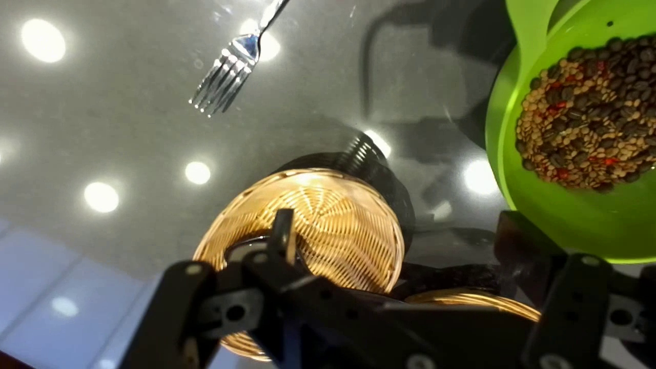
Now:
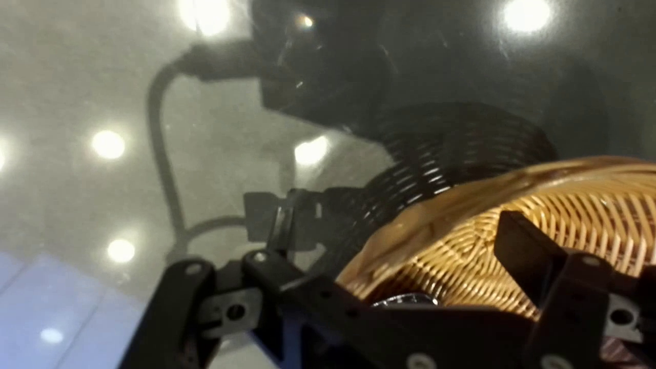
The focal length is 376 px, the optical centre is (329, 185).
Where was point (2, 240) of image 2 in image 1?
[117, 261]
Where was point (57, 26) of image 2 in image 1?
[125, 171]
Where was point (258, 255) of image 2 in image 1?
on the gripper
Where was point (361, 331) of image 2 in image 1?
on the gripper
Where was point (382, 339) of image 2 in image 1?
on the gripper
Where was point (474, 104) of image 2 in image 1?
hidden
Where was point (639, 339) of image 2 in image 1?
on the gripper
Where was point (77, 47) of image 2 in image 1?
[133, 177]
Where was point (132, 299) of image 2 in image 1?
hidden
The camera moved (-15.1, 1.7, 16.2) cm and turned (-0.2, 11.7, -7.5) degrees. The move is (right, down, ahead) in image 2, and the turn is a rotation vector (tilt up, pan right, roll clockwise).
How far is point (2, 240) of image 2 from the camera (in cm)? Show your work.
In image 1: (117, 261)
Lens distortion: small
Without the rotation = (117, 261) rotated by (0.2, -11.7, 7.5) degrees = (-9, 233)
Parallax in x = -9 - 2 = -11 px
Pixels from centre = -9 - 329 = -338 px
Depth = (focal length * move right - pixels from centre * move ahead) / parallax = (376 * (-15.1) - (-338) * 16.2) / (-11) = (-5677.6 - (-5475.6)) / (-11) = -202 / (-11) = 18.4 cm
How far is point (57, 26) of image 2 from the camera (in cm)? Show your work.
In image 1: (125, 171)
Lens distortion: small
Without the rotation = (125, 171) rotated by (0.2, -11.7, 7.5) degrees = (16, 131)
Parallax in y = 131 - 26 = 105 px
Pixels from centre = 131 - 185 = -54 px
Depth = (focal length * move down - pixels from centre * move ahead) / parallax = (376 * 1.7 - (-54) * 16.2) / 105 = (639.2 - (-874.8)) / 105 = 1514 / 105 = 14.4 cm
